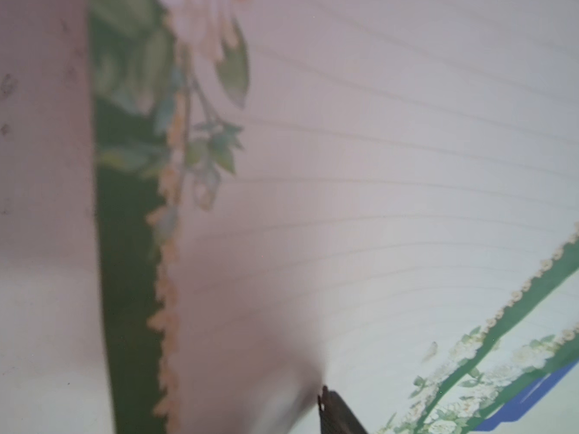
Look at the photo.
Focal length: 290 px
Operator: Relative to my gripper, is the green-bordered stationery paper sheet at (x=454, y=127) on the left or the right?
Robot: right
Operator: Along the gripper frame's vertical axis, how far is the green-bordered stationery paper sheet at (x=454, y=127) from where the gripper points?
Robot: up 8.0 cm
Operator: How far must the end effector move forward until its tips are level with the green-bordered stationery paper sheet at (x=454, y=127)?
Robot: around 1.0 cm
